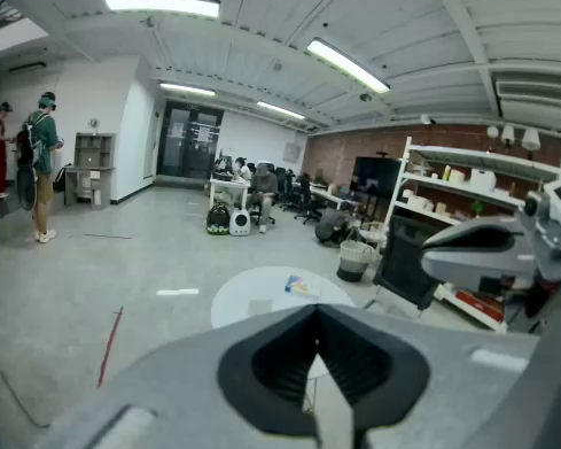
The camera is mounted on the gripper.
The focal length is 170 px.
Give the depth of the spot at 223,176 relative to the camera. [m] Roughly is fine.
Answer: 2.44 meters.
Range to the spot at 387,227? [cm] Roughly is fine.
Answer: 224 centimeters.
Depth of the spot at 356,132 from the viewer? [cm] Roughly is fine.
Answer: 355 centimeters.
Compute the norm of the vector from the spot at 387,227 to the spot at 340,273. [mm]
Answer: 1083 millimeters.
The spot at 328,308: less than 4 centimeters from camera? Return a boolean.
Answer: False
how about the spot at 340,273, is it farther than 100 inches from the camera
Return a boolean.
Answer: False
